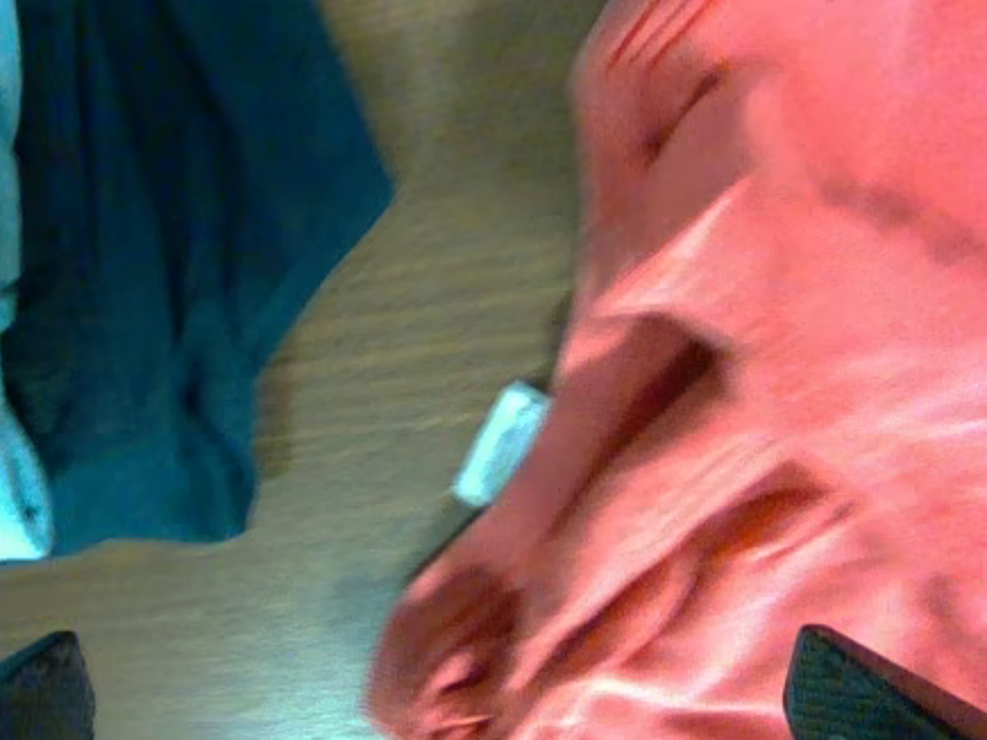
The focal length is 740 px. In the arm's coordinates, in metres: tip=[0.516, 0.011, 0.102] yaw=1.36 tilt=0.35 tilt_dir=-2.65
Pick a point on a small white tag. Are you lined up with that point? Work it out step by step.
Small white tag: at (520, 407)
Spot straight below the gripper: (532, 463)
Gap right in the image ≈ -0.003 m
Gap up in the image ≈ 0.015 m
Image right, in the arm's axes = (cos(yaw), sin(yaw)) = (cos(1.36), sin(1.36)) = (0.209, 0.978)
Image up, in the arm's axes = (-sin(yaw), cos(yaw)) = (-0.978, 0.209)
Move = gap right · image right + gap up · image up = -0.003 · (0.209, 0.978) + 0.015 · (-0.978, 0.209) = (-0.015, 0.000) m
Target = tip + move = (0.516, 0.011) + (-0.015, 0.000) = (0.501, 0.011) m
Length of the move = √((-0.015)² + 0.000²) = 0.015 m
Lined up (within 0.02 m)? 0.015 < 0.02, so yes
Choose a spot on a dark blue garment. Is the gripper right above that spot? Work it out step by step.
Dark blue garment: at (207, 189)
Spot straight below the gripper: (532, 463)
Gap right in the image ≈ -0.076 m
Gap up in the image ≈ 0.069 m
Image right, in the arm's axes = (cos(yaw), sin(yaw)) = (cos(1.36), sin(1.36)) = (0.209, 0.978)
Image up, in the arm's axes = (-sin(yaw), cos(yaw)) = (-0.978, 0.209)
Move = gap right · image right + gap up · image up = -0.076 · (0.209, 0.978) + 0.069 · (-0.978, 0.209) = (-0.083, -0.060) m
Target = tip + move = (0.516, 0.011) + (-0.083, -0.060) = (0.433, -0.049) m
Length of the move = √((-0.083)² + (-0.060)²) = 0.102 m
Lined up (within 0.02 m)? 0.102 ≥ 0.02, so no
